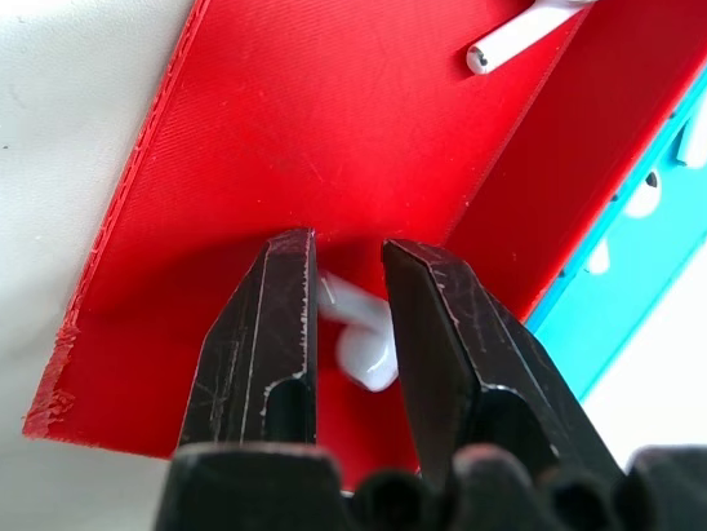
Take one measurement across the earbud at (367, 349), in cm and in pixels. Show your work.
Actual size ~ 2.3 cm
Edge pixels: (346, 282), (380, 390)
Size in the image = sqrt((380 - 346)**2 + (390 - 282)**2) = 113 px
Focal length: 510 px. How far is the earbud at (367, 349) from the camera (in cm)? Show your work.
Depth = focal length * actual size / size in the image = 510 * 2.3 / 113 = 10.4 cm
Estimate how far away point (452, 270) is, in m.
0.079
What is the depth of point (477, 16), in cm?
9.7
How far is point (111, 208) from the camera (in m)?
0.096
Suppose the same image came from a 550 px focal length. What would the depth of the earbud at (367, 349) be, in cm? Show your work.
Depth = focal length * actual size / size in the image = 550 * 2.3 / 113 = 11.2 cm
